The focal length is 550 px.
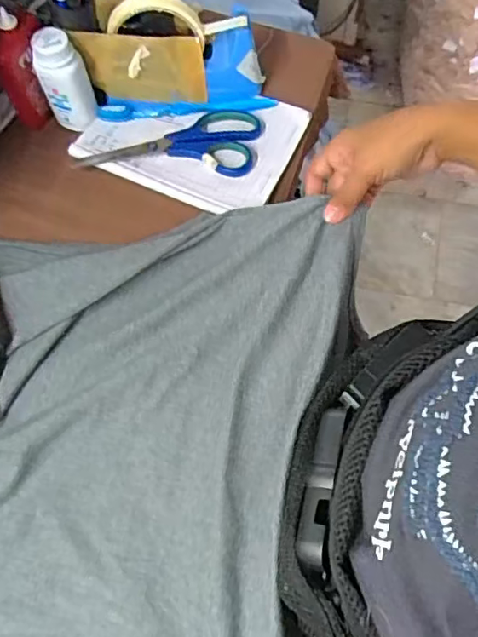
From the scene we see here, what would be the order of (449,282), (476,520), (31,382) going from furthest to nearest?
(449,282)
(31,382)
(476,520)

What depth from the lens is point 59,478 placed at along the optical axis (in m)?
0.461

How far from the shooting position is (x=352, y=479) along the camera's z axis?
322 mm

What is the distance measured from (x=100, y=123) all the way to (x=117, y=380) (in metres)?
0.279

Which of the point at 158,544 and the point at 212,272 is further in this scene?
the point at 212,272

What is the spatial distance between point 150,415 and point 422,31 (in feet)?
4.069

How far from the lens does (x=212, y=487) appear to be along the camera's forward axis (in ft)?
1.440

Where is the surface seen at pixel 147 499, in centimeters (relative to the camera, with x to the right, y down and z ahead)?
(-7.5, 15.0, 45.3)

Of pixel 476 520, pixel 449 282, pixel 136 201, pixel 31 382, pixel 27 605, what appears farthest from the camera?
pixel 449 282

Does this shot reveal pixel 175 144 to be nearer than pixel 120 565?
No

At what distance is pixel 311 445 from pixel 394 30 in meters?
1.729

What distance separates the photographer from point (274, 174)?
1.823ft

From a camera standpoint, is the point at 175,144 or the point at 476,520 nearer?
the point at 476,520

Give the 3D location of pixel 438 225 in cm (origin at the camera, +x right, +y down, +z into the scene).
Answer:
(54.9, -25.6, 149.0)

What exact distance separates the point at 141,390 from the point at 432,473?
0.278 metres

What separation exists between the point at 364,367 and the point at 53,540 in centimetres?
28.3

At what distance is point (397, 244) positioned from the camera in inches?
58.15

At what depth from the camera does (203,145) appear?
22.15 inches

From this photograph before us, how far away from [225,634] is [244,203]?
14.79 inches

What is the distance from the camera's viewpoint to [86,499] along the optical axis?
0.454 m

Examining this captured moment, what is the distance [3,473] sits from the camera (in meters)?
0.453

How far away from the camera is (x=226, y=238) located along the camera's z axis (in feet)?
1.684

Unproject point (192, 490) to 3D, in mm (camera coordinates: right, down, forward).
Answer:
(-38, 142, 450)
